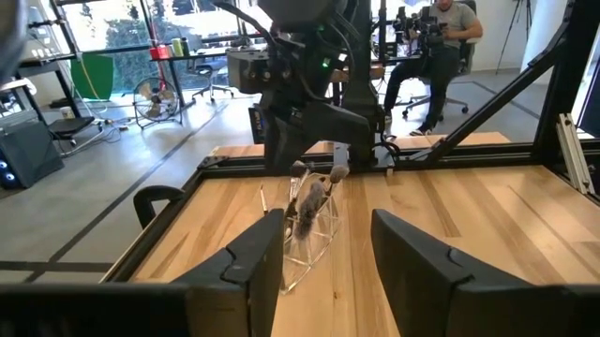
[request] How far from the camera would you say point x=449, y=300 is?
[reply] about 0.060 m
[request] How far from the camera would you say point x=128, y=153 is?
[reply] about 3.263 m
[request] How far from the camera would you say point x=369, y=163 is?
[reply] about 0.651 m
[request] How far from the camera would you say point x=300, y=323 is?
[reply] about 0.355 m
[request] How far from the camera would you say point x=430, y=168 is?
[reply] about 0.641 m
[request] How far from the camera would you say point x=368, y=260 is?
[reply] about 0.431 m
